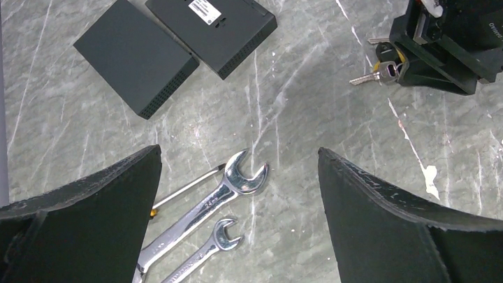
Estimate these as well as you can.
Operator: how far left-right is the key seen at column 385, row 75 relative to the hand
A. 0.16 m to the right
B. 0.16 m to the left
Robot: A. 0.16 m to the right
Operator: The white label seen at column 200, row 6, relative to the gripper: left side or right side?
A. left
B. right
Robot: A. left
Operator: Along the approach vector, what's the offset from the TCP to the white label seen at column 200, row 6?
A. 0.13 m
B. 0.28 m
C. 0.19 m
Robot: B. 0.28 m
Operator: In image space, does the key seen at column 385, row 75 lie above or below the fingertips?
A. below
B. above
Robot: B. above
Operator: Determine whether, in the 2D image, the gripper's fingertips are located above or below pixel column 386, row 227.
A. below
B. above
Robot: B. above
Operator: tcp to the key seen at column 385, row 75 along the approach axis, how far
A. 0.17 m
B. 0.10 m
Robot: A. 0.17 m
